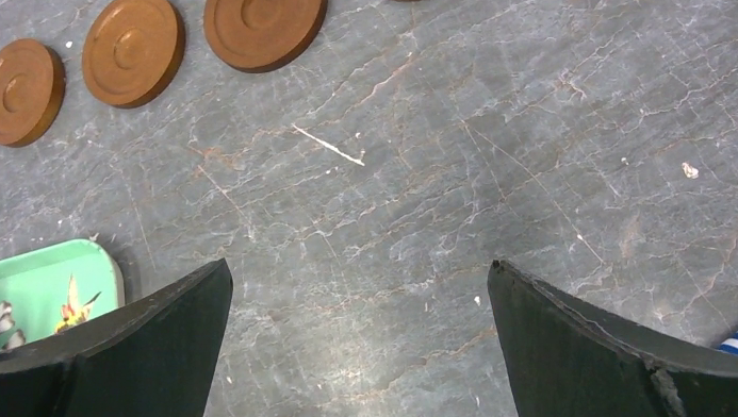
**Question:** How long would a straight line from the surface at x=302, y=28 to the surface at x=681, y=231 be in centimetres? Reply in plain English.
**Answer:** The surface at x=302, y=28 and the surface at x=681, y=231 sit about 29.1 cm from each other.

**Question:** How far from the camera would you say the surface at x=183, y=121 is in centimetres? Reply in plain English.
**Answer:** The camera is separated from the surface at x=183, y=121 by 39.0 cm.

**Question:** Tell me how far into the scene the surface at x=661, y=246 sits, measured from the camera. (Unit: centimetres) Reply in plain English.
**Answer:** From the viewpoint of this photo, the surface at x=661, y=246 is 26.6 cm away.

**Question:** Can you estimate how far the surface at x=661, y=246 is from the surface at x=183, y=121 in centimetres? Reply in plain English.
**Answer:** The actual distance between the surface at x=183, y=121 and the surface at x=661, y=246 is close to 36.2 cm.

**Question:** Could you figure out which of the surface at x=681, y=231 and the surface at x=257, y=379 is farther away? Reply in plain English.
**Answer:** Given the surface at x=681, y=231 and the surface at x=257, y=379, the farther one from the lens is the surface at x=257, y=379.

**Question:** Is the surface at x=514, y=187 farther from the camera than the surface at x=111, y=370?
**Answer:** yep

